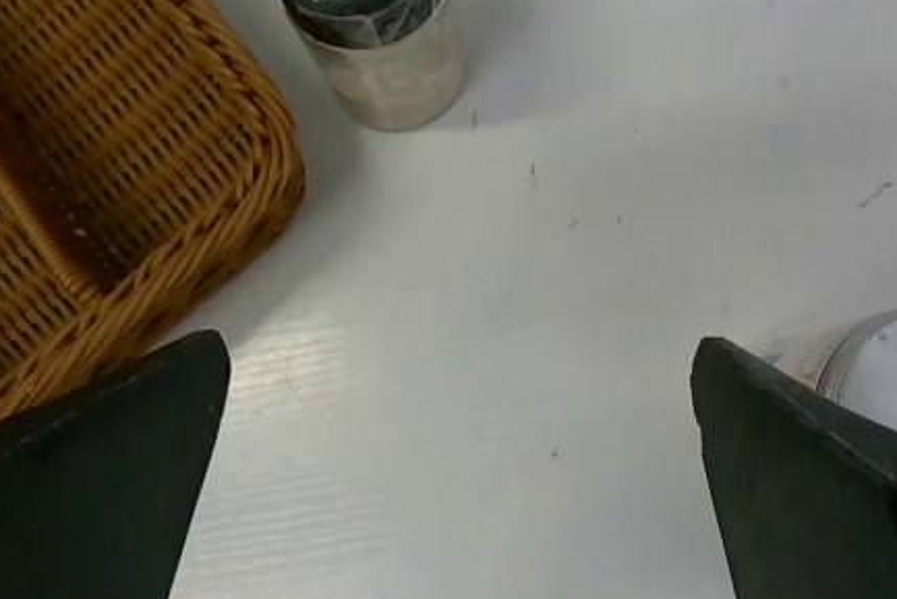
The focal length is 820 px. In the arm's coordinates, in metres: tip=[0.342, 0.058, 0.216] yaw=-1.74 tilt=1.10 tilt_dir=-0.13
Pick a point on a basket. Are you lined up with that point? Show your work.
Basket: at (50, 154)
Where the gripper would land, going straight down: (517, 400)
Gap right in the image ~ -0.212 m
Gap up in the image ~ 0.110 m
Image right, in the arm's axes = (cos(yaw), sin(yaw)) = (cos(-1.74), sin(-1.74)) = (-0.168, -0.986)
Image up, in the arm's axes = (-sin(yaw), cos(yaw)) = (0.986, -0.168)
Move = gap right * image right + gap up * image up = -0.212 * (-0.168, -0.986) + 0.110 * (0.986, -0.168) = (0.144, 0.191) m
Goal = tip + move = (0.342, 0.058) + (0.144, 0.191) = (0.486, 0.249) m
Distance to move = sqrt(0.144**2 + 0.191**2) = 0.239 m
Lined up (within 0.02 m)? 0.239 >= 0.02, so no
